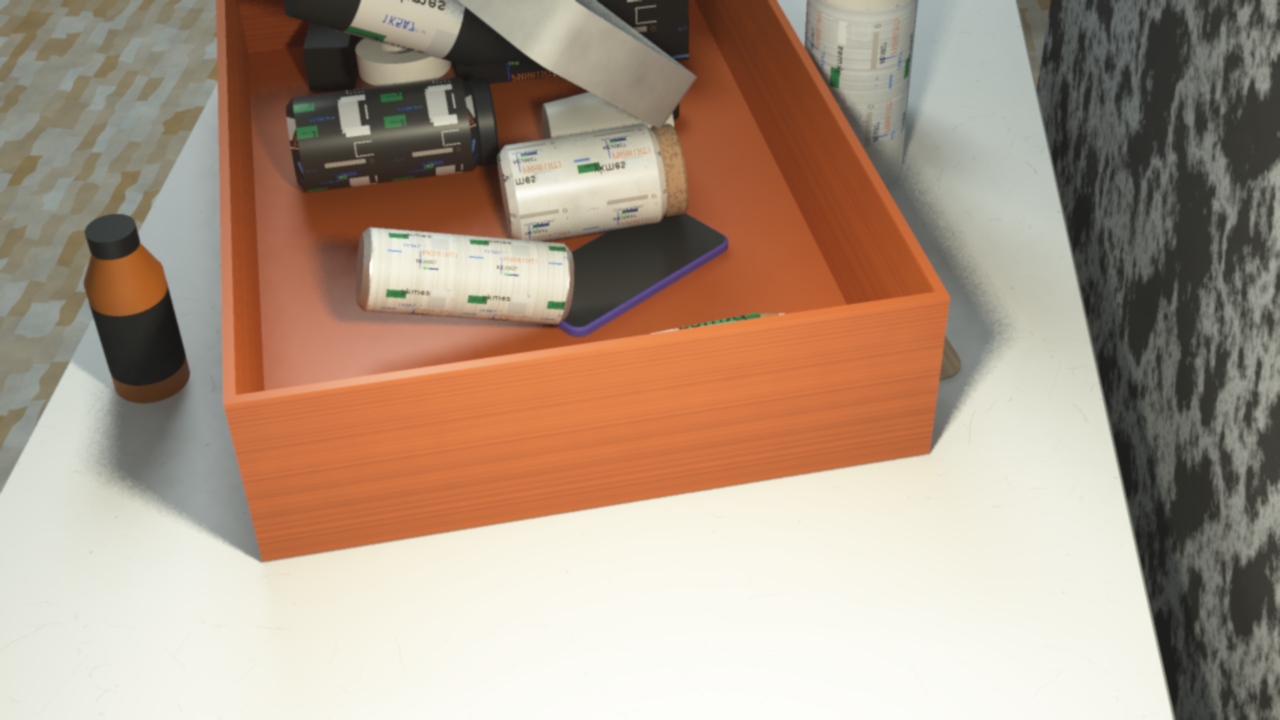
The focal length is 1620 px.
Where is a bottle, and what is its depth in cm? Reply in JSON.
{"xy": [133, 313], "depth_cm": 99.1}
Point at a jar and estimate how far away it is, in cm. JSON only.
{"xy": [392, 133], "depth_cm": 116.8}
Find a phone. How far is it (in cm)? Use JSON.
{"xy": [635, 268], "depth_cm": 111.4}
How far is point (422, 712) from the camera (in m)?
0.84
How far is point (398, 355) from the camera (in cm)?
106.0
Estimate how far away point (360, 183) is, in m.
1.19
